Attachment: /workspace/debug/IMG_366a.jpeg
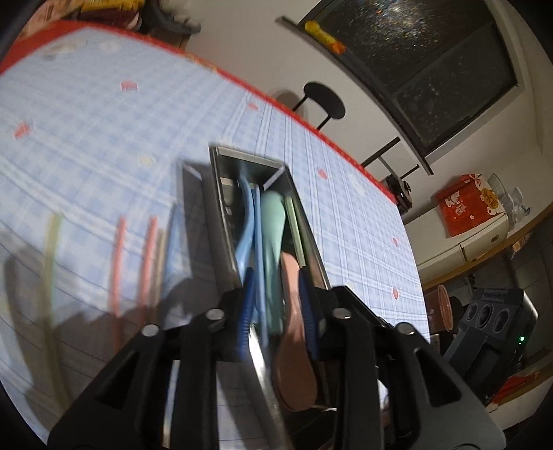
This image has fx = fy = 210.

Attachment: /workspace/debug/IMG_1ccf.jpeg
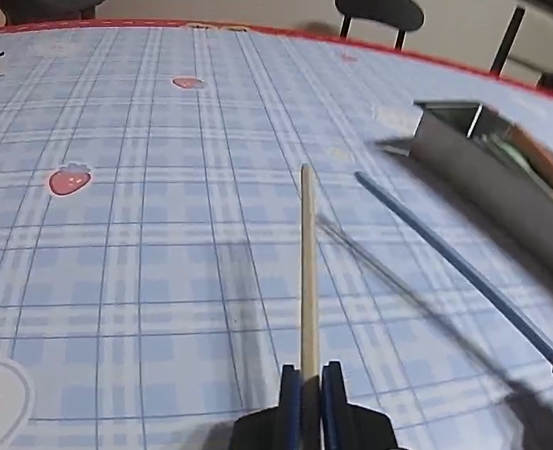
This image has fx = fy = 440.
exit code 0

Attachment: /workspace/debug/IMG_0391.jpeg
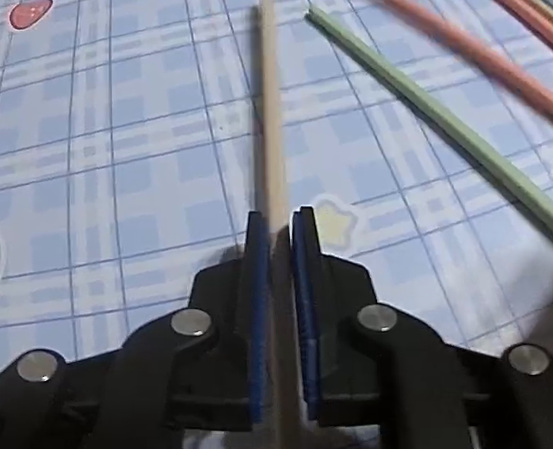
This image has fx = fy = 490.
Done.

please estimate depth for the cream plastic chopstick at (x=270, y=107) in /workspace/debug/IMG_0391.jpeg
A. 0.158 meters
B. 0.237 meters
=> A
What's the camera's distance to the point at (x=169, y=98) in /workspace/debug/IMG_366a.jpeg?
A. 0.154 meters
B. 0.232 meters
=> B
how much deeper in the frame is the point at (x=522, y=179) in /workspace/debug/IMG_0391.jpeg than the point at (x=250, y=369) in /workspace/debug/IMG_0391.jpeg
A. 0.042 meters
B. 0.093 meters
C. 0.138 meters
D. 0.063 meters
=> D
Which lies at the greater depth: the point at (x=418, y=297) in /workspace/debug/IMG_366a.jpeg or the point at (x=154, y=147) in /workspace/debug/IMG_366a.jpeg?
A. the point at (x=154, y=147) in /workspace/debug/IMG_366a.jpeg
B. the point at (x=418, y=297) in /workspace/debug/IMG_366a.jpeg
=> B
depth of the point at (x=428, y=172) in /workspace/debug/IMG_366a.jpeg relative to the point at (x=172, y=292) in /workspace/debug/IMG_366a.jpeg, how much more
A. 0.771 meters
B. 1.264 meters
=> B
